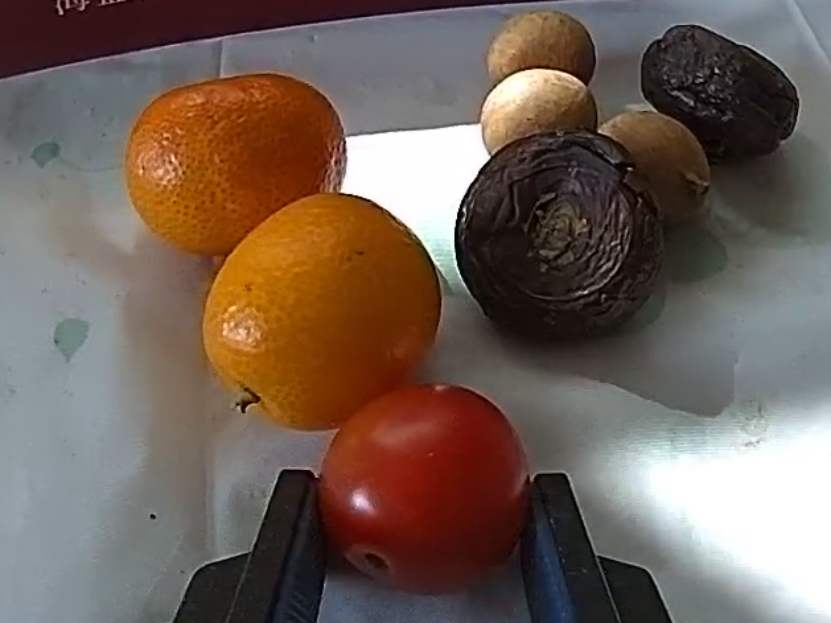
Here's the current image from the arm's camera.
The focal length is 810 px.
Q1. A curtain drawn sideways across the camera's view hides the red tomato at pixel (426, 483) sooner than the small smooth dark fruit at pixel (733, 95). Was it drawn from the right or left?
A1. Left

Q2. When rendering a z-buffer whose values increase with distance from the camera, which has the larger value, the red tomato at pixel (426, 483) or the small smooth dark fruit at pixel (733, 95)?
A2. The small smooth dark fruit

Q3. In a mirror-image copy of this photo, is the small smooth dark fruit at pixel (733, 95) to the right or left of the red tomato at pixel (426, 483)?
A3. Left

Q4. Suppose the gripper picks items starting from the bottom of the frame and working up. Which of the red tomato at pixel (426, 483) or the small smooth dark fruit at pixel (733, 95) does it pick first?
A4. The red tomato

